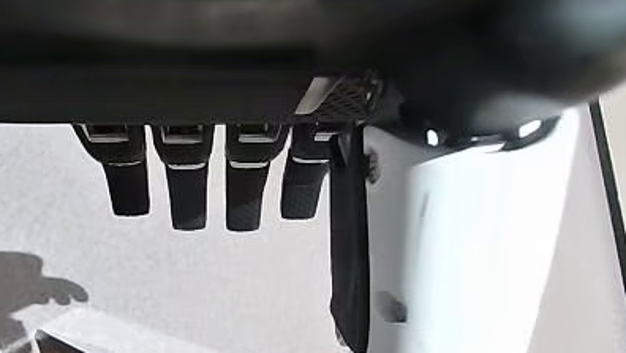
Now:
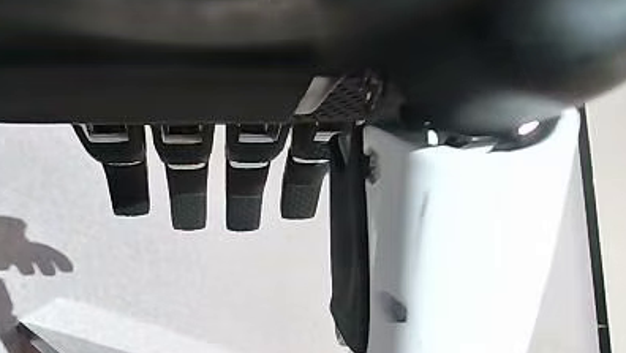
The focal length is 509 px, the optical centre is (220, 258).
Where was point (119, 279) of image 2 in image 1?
[138, 289]
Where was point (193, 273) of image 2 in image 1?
[214, 285]
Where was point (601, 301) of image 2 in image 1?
out of view
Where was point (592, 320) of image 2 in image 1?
out of view
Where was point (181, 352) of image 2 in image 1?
out of view
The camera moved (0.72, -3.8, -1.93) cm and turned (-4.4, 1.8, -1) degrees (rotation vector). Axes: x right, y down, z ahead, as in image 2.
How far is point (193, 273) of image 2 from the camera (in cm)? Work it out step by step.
In image 1: (214, 285)
Lens distortion: small
Corrected for the turn = (214, 285) rotated by (4.4, -1.8, 1) degrees = (198, 246)
Shift in y = 246 - 273 = -27 px
Pixels from centre = 246 - 258 = -12 px
Depth = (focal length * move down - pixels from centre * move ahead) / shift = (509 * (-3.8) - (-12) * (-1.93)) / (-27) = (-1934.2 - 23.16) / (-27) = -1957.36 / (-27) = 72.5 cm
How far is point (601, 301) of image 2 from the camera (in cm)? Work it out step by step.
In image 1: out of view, so can't triangulate
Depth: about 155.2 cm
